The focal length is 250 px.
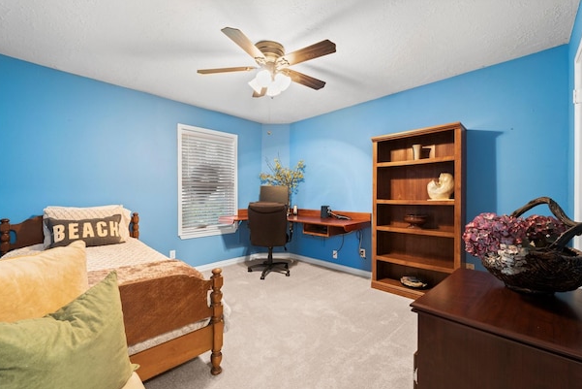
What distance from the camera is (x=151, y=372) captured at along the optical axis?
1.38 m

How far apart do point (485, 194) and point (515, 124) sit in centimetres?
70

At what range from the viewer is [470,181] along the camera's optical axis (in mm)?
2699

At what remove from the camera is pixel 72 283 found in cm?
101

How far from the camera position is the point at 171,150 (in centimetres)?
346

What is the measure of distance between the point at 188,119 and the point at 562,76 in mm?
4049

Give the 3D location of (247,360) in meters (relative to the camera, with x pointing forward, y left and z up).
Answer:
(1.74, 0.30, -1.15)

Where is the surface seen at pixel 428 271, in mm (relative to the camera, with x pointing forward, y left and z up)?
(2949, -1594, -889)

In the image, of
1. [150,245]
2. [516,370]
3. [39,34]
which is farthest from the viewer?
[150,245]

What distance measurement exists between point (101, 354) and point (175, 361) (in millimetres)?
736

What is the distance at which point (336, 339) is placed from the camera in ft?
6.58

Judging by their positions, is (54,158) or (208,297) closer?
(208,297)

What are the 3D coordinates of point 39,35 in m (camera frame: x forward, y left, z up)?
(2.08, 2.05, 1.29)

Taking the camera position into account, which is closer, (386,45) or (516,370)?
(516,370)

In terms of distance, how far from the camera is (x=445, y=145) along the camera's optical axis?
9.20 ft

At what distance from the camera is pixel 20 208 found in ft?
8.09

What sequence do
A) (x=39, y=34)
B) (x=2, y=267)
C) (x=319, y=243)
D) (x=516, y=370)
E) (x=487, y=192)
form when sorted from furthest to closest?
1. (x=319, y=243)
2. (x=487, y=192)
3. (x=39, y=34)
4. (x=2, y=267)
5. (x=516, y=370)

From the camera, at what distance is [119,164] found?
3.04 meters

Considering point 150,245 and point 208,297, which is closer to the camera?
point 208,297

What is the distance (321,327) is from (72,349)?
1.80 metres

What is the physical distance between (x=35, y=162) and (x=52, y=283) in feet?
7.82

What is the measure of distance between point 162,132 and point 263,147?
1.72 m

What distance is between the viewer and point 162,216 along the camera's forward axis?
3.39 m
